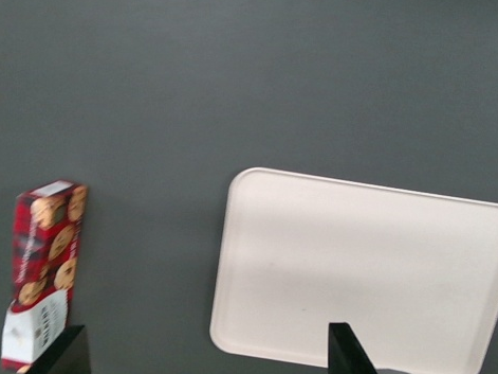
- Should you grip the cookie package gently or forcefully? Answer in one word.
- Gently
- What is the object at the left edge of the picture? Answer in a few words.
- A red cookie package
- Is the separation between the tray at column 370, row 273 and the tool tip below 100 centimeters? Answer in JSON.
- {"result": true}
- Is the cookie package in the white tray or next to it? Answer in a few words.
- Next to the tray
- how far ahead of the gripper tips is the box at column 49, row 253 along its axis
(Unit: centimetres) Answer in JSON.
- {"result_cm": 32.2}
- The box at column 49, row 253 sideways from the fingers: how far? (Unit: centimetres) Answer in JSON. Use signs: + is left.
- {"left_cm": 21.1}
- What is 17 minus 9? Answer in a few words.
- It is 8
